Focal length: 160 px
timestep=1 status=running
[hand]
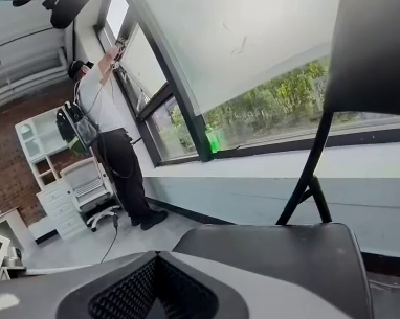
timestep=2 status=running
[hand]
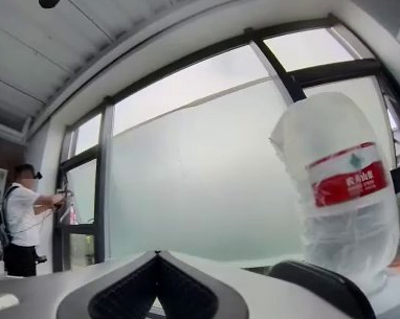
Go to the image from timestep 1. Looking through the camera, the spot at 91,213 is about 174 cm away.
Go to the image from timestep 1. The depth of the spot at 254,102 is 94 cm.
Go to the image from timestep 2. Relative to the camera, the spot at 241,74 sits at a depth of 122 cm.
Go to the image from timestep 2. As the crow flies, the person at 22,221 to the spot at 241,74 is 216 cm.
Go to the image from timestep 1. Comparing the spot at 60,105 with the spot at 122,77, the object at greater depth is the spot at 60,105.
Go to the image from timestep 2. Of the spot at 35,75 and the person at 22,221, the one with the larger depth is the spot at 35,75.
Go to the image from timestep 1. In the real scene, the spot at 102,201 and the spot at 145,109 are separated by 137 cm, point to point.
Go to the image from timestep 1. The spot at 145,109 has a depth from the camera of 162 cm.
